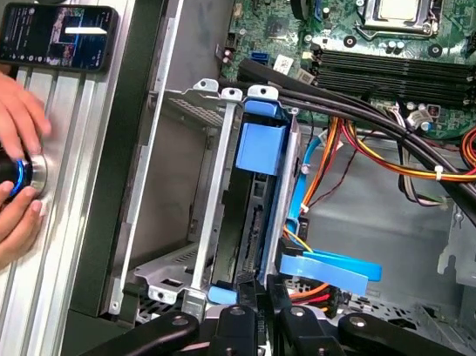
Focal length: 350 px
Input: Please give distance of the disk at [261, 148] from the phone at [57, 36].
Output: around 347 mm
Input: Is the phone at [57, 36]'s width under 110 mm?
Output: yes
